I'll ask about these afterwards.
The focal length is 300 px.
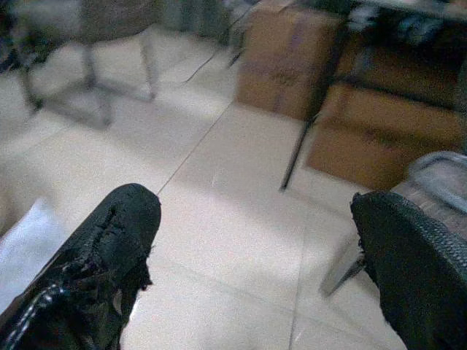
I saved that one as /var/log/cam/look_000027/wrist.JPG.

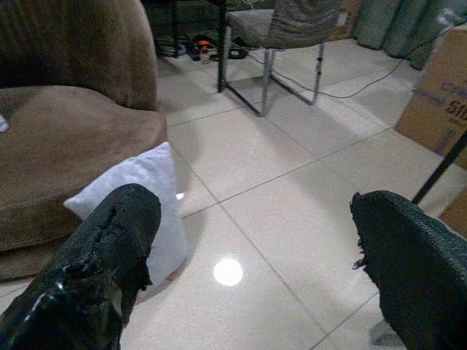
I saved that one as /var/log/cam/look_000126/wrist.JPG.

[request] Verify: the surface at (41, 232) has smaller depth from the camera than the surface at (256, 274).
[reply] Yep.
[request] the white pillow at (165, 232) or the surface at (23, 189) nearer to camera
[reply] surface at (23, 189)
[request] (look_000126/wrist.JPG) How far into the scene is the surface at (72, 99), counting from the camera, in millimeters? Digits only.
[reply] 853
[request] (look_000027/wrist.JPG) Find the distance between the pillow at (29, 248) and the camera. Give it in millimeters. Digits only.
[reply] 434
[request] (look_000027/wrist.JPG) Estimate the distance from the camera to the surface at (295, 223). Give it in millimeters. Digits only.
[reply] 1030
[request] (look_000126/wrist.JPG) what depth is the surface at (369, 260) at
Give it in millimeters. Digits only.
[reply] 99
